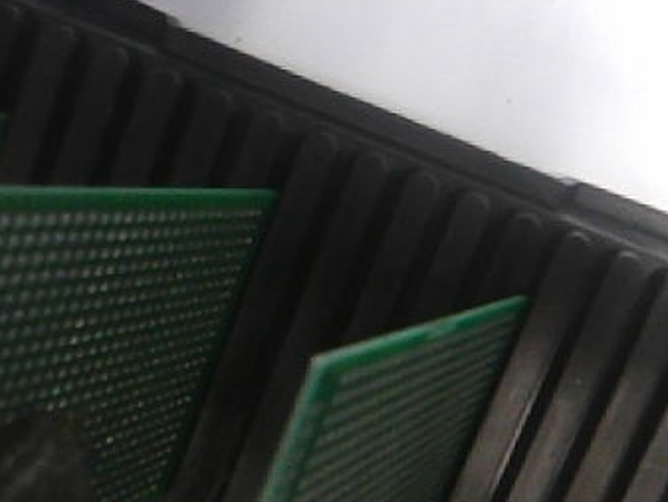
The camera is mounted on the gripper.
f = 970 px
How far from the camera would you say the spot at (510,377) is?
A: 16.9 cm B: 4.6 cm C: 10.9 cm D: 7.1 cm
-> A: 16.9 cm
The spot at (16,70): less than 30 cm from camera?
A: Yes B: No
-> A: Yes
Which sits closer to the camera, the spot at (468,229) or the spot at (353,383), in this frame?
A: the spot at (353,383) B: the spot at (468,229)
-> A: the spot at (353,383)
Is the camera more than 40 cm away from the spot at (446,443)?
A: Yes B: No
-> B: No
